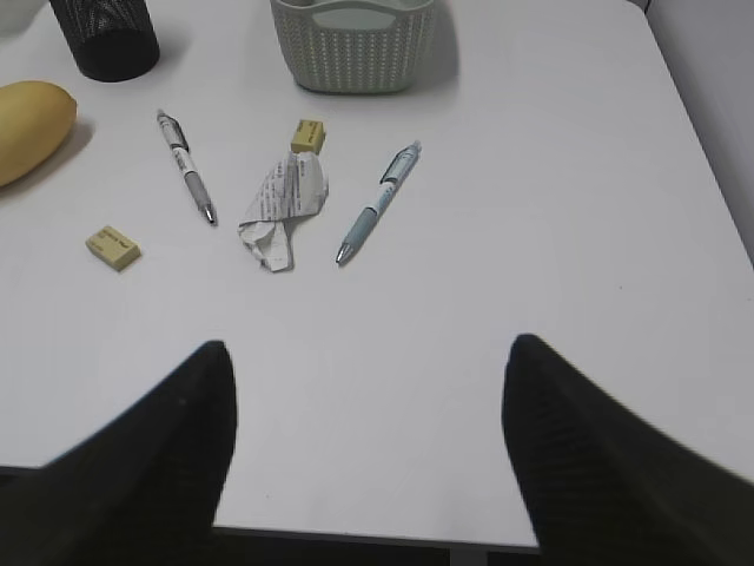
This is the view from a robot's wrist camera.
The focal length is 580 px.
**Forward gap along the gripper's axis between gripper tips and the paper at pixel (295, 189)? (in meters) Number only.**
0.315

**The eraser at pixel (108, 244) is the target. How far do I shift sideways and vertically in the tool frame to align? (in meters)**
left by 0.181, down by 0.086

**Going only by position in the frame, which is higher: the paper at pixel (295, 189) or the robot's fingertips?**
The paper at pixel (295, 189)

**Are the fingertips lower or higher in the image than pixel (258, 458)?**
Higher

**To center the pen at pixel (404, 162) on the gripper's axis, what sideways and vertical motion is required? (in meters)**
right by 0.032, down by 0.049

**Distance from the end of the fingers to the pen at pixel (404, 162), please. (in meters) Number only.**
0.369

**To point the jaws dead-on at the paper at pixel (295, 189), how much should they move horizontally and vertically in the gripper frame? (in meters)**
left by 0.053, down by 0.056

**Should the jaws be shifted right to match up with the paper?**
No

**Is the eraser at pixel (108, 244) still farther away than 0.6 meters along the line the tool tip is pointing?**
No

